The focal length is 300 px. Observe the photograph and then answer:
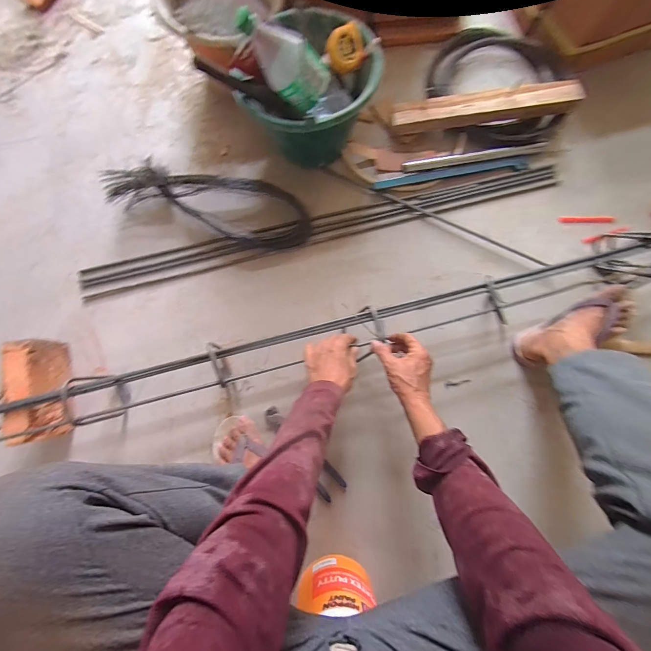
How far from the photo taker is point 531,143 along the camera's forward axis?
710 millimetres

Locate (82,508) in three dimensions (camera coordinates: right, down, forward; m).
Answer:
(-0.177, 0.132, 0.214)

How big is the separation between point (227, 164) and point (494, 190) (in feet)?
2.125

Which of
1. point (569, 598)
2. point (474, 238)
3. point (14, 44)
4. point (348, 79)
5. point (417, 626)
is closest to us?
point (569, 598)

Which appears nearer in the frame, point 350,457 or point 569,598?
point 569,598

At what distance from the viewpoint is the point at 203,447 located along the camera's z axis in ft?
2.046

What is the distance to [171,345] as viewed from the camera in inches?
25.85

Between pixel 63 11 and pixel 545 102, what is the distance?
127.1 centimetres

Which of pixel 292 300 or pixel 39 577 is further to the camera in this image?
pixel 292 300

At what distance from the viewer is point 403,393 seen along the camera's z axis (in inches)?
18.10

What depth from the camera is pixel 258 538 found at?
27.1cm

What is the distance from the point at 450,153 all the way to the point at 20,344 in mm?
995

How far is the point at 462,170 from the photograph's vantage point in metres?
0.708

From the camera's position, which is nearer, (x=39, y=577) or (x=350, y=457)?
(x=39, y=577)

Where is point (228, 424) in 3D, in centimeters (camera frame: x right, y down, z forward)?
(-20.2, 20.3, 61.3)

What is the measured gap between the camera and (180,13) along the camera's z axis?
2.046 feet

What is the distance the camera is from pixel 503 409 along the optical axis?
2.069 feet

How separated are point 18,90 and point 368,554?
1410 mm

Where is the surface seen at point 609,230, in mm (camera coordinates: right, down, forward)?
(652, -220, 689)

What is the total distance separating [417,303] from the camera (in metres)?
0.570

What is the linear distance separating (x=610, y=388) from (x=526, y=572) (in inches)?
12.00

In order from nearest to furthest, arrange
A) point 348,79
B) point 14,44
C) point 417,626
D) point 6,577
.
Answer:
point 6,577 < point 417,626 < point 348,79 < point 14,44

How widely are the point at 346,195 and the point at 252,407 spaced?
1.749ft
